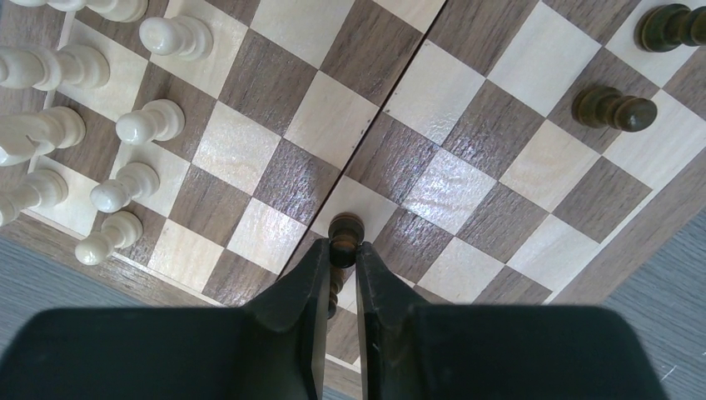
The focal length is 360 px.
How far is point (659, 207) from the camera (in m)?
0.155
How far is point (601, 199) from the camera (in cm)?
15.5
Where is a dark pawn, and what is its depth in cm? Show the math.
Location: (601, 108)
Opposite edges: (573, 104), (656, 113)
Size in pixels = √((656 − 573)² + (113 − 104)²) = 83 px
True size ≈ 2.9 cm
Distance from the camera = focal length × true size ÷ size in pixels = 360 × 2.9 ÷ 83 = 12.6 cm
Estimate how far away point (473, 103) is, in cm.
14.1
